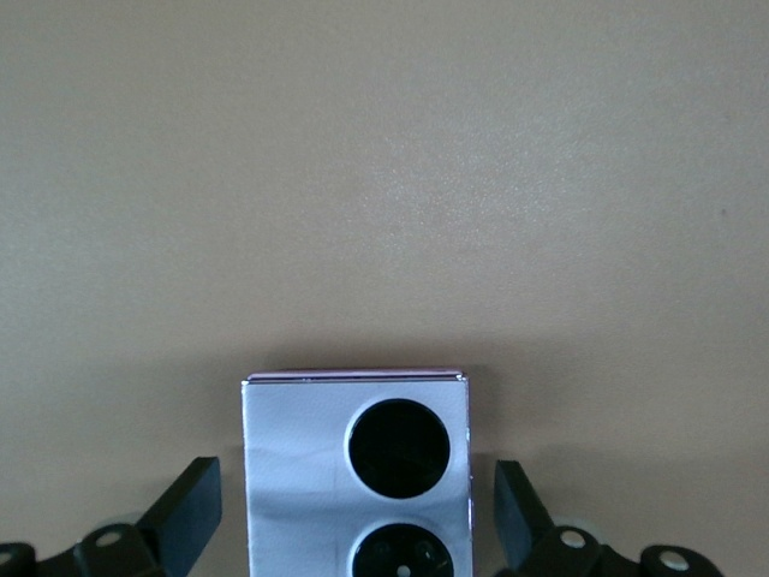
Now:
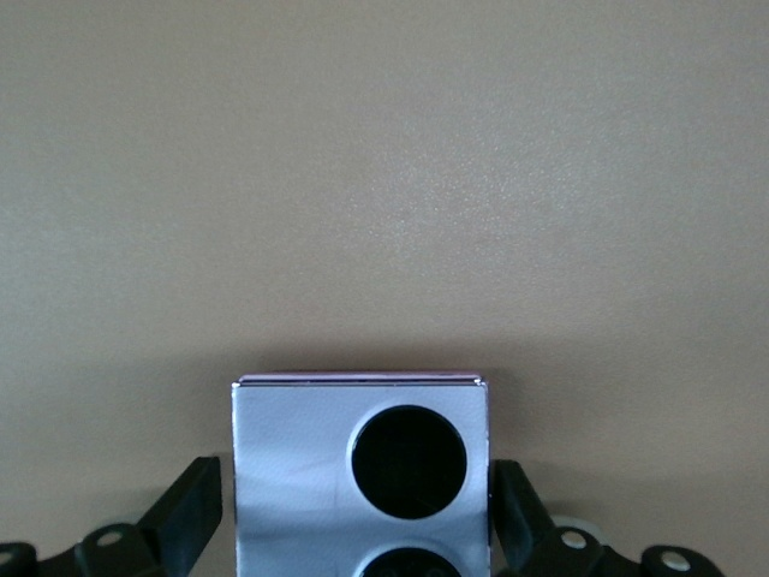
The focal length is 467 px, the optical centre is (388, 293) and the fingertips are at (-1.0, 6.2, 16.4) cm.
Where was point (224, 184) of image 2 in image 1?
[230, 202]
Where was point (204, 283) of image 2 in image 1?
[214, 291]
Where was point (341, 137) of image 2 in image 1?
[336, 159]
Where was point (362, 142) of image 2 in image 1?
[354, 163]
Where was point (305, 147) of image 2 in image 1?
[304, 168]
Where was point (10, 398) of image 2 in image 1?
[40, 397]
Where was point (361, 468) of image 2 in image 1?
[357, 455]
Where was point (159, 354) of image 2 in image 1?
[174, 355]
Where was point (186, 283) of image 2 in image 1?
[198, 291]
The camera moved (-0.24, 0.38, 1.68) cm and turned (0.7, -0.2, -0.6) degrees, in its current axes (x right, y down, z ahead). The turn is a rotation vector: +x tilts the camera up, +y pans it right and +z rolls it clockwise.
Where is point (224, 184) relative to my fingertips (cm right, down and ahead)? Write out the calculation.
Same point in image 1: (230, 202)
Lens distortion: small
Without the rotation = (230, 202) rotated by (-0.7, 0.2, 0.6) degrees = (233, 206)
Shift in y = 206 − 184 = 22 px
Pixels from centre = 206 − 293 = -87 px
Depth = (focal length × move down − pixels from centre × move ahead) ÷ shift = (467 × 0.38 − (-87) × 1.68) ÷ 22 = (177.46 − (-146.16)) ÷ 22 = 323.62 ÷ 22 = 14.7 cm
Right of the camera = (x − centre x) × depth ÷ focal length = (224 − 388) × 14.7 ÷ 467 = -5.2 cm
Down from the camera = (y − centre y) × depth ÷ focal length = (184 − 293) × 14.7 ÷ 467 = -3.4 cm
Offset = (right, down, depth) − fingertips = (-5.2, -3.4, 14.7) − (-1.0, 6.2, 16.4) = (-4.2, -9.6, -1.7) cm
If I closed now, would that point be between the fingertips? no
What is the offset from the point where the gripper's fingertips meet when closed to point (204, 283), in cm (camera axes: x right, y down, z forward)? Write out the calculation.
Same point in image 1: (214, 291)
Lens distortion: small
Without the rotation = (214, 291) rotated by (-0.7, 0.2, 0.6) degrees = (216, 295)
Shift in x = 216 − 204 = 12 px
Pixels from centre = 216 − 388 = -172 px
Depth = (focal length × move right − pixels from centre × move ahead) ÷ shift = (467 × (-0.24) − (-172) × 1.68) ÷ 12 = (-112.08 − (-288.96)) ÷ 12 = 176.88 ÷ 12 = 14.7 cm
Right of the camera = (x − centre x) × depth ÷ focal length = (204 − 388) × 14.7 ÷ 467 = -5.8 cm
Down from the camera = (y − centre y) × depth ÷ focal length = (283 − 293) × 14.7 ÷ 467 = -0.3 cm
Offset = (right, down, depth) − fingertips = (-5.8, -0.3, 14.7) − (-1.0, 6.2, 16.4) = (-4.8, -6.5, -1.7) cm
If I closed now, would that point be between the fingertips? no
